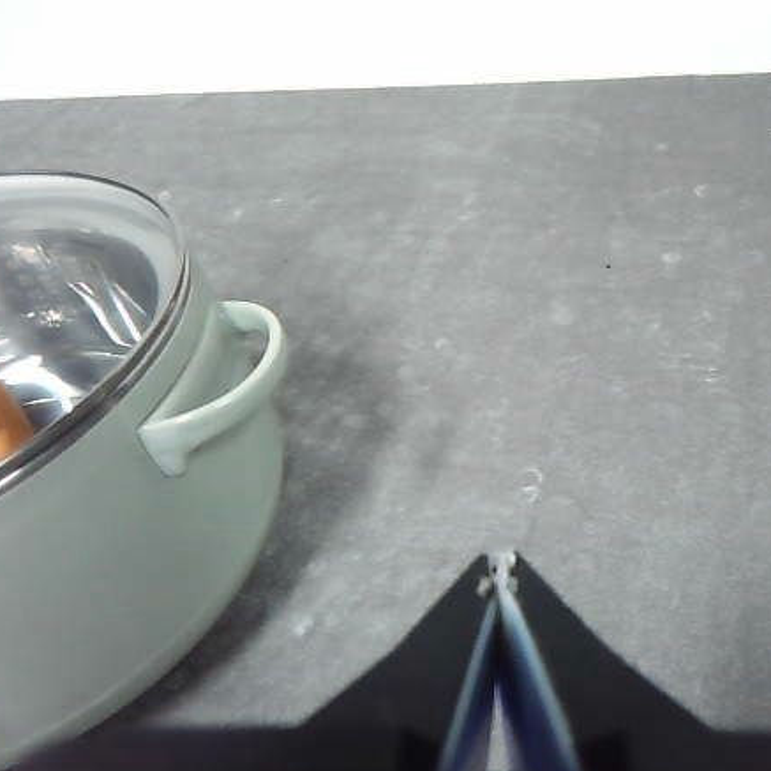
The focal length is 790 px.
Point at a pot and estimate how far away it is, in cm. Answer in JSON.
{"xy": [83, 560], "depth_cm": 26.4}
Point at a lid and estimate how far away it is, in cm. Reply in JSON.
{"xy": [52, 272], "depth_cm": 37.8}
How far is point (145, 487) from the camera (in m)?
0.276
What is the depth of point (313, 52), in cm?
75.4
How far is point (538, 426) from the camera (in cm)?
42.0
